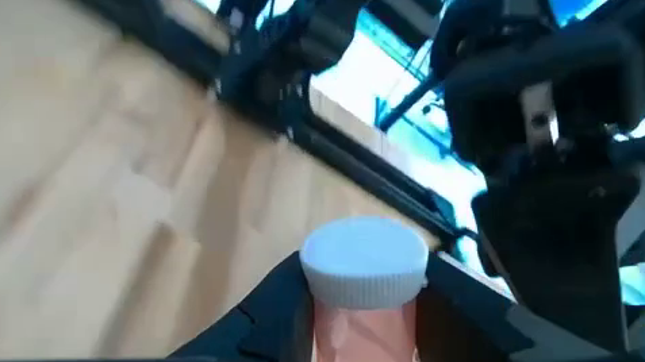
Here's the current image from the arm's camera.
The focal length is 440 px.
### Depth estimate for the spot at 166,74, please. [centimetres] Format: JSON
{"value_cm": 52.2}

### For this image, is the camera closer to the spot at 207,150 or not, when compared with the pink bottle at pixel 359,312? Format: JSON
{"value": false}

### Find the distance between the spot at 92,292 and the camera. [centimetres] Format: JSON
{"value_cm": 32.2}

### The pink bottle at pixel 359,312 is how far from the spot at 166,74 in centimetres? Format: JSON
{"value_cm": 50.1}

